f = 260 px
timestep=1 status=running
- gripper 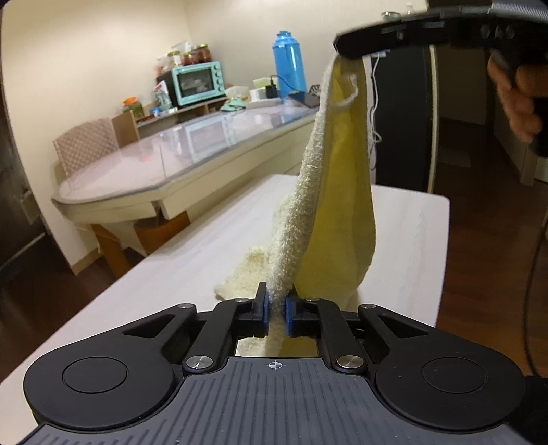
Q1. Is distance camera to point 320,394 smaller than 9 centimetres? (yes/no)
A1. Yes

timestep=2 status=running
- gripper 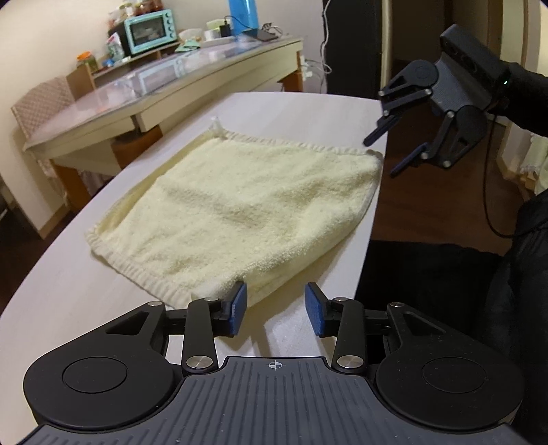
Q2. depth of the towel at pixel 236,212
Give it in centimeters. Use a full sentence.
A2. The towel at pixel 236,212 is at a depth of 25.1 centimetres.

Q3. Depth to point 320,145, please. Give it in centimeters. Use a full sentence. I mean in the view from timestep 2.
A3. The camera's distance to point 320,145 comes out to 33.1 centimetres.

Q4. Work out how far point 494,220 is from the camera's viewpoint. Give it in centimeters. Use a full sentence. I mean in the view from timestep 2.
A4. Point 494,220 lies at roughly 101.5 centimetres from the camera.

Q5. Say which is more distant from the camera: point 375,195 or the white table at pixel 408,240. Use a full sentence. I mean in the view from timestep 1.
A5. Of point 375,195 and the white table at pixel 408,240, the one farther from the camera is point 375,195.

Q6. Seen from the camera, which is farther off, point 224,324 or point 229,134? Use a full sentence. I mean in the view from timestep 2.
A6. Of point 224,324 and point 229,134, the one farther from the camera is point 229,134.

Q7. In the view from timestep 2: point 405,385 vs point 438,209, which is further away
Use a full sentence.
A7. As for point 405,385 and point 438,209, the farther away is point 438,209.

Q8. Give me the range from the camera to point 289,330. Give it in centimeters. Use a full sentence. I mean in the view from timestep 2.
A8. The z-distance from the camera to point 289,330 is 16.8 centimetres.

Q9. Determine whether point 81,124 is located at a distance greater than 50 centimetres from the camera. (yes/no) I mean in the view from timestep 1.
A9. Yes

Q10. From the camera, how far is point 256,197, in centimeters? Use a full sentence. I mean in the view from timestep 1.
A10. Along the camera's viewing axis, point 256,197 is 47.0 centimetres out.

